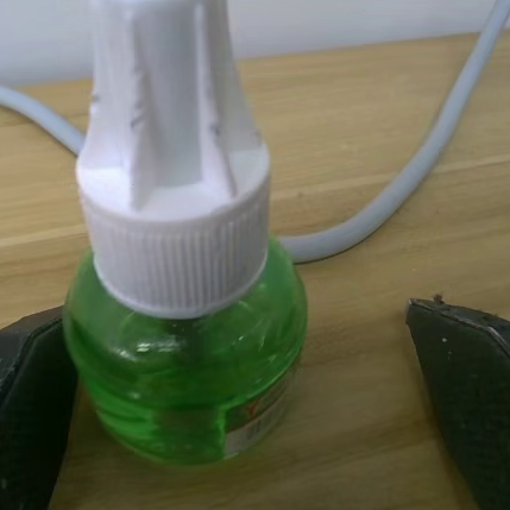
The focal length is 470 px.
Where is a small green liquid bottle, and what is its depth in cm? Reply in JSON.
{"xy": [184, 364], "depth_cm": 6.4}
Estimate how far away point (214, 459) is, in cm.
8.6
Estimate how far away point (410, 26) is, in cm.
20.7
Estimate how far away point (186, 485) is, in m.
0.085
